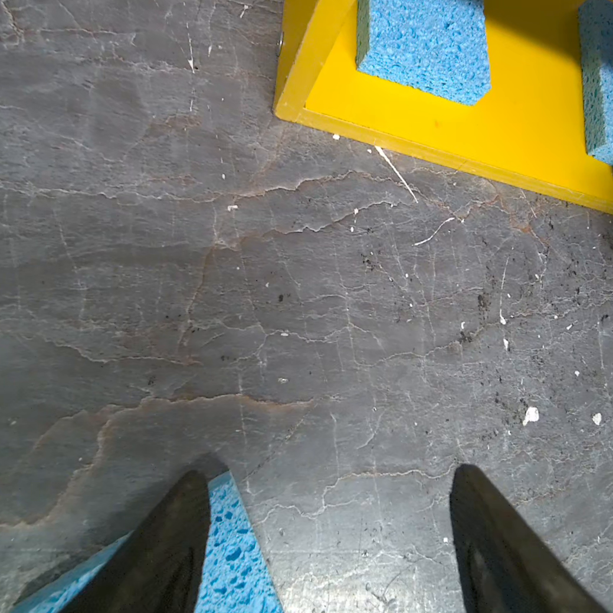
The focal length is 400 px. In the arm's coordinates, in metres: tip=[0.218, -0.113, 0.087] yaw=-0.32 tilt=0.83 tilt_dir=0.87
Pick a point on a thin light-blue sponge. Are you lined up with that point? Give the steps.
Thin light-blue sponge: at (240, 606)
Where the gripper would land if lowered vertically: (262, 455)
Gap right in the picture ~ -0.008 m
Gap up in the picture ~ -0.045 m
Picture right, in the arm's axes = (cos(yaw), sin(yaw)) = (cos(-0.32), sin(-0.32)) = (0.949, -0.315)
Picture up, in the arm's axes = (-sin(yaw), cos(yaw)) = (0.315, 0.949)
Move = gap right * picture right + gap up * picture up = -0.008 * (0.949, -0.315) + (-0.045) * (0.315, 0.949) = (-0.022, -0.040) m
Target = tip + move = (0.218, -0.113) + (-0.022, -0.040) = (0.196, -0.153) m
Length of the move = sqrt((-0.022)**2 + (-0.040)**2) = 0.046 m
Lined up (within 0.02 m)? 0.046 >= 0.02, so no
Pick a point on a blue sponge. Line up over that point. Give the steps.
Blue sponge: at (421, 19)
Where the gripper would land if lowered vertically: (262, 455)
Gap right in the picture ~ 0.068 m
Gap up in the picture ~ 0.204 m
Picture right, in the arm's axes = (cos(yaw), sin(yaw)) = (cos(-0.32), sin(-0.32)) = (0.949, -0.315)
Picture up, in the arm's axes = (-sin(yaw), cos(yaw)) = (0.315, 0.949)
Move = gap right * picture right + gap up * picture up = 0.068 * (0.949, -0.315) + 0.204 * (0.315, 0.949) = (0.129, 0.172) m
Target = tip + move = (0.218, -0.113) + (0.129, 0.172) = (0.347, 0.059) m
Length of the move = sqrt(0.129**2 + 0.172**2) = 0.215 m
Lined up before moving (within 0.02 m)? 0.215 >= 0.02, so no
